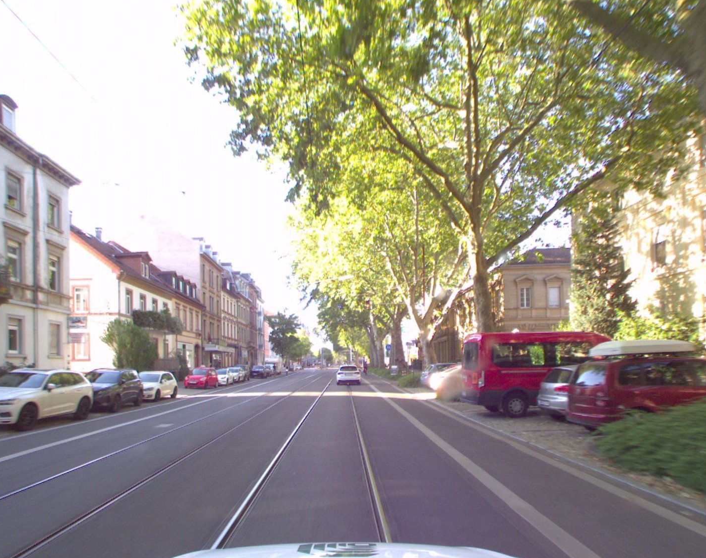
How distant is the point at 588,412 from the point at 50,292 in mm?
25883

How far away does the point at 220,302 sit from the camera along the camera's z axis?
66.0 meters

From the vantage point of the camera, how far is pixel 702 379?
9.57 m

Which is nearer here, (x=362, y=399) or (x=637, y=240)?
(x=362, y=399)

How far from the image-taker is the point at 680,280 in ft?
80.5

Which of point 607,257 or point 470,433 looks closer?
point 470,433

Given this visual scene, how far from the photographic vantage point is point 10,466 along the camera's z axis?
7.19m

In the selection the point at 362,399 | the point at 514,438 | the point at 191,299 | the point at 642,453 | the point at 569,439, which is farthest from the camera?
the point at 191,299

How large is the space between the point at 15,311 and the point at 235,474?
21547 mm

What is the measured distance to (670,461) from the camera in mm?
6379

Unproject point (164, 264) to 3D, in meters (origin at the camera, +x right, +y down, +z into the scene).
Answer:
(-22.01, -1.54, 56.07)

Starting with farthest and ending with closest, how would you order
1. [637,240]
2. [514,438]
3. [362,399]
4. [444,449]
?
[637,240] > [362,399] > [514,438] > [444,449]

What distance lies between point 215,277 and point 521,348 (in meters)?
53.9

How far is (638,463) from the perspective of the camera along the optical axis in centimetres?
684

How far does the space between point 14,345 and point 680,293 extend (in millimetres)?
32409

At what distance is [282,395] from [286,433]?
1310 centimetres

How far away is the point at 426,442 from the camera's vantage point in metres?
9.19

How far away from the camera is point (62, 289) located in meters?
26.5

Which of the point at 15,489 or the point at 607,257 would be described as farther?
the point at 607,257

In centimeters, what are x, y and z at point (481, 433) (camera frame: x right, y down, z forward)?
(290, 348, 1072)

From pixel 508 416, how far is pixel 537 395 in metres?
1.06

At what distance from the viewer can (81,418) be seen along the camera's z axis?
15037 mm

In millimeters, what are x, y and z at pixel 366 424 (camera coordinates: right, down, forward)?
(333, 3561, 11588)
